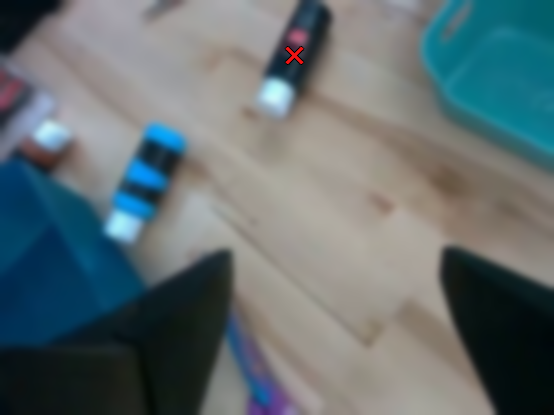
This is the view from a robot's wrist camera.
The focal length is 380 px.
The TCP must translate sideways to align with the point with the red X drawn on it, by 2.3 cm left.
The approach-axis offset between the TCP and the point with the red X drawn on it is 22.6 cm.
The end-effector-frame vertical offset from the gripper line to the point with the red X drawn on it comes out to 6.1 cm up.
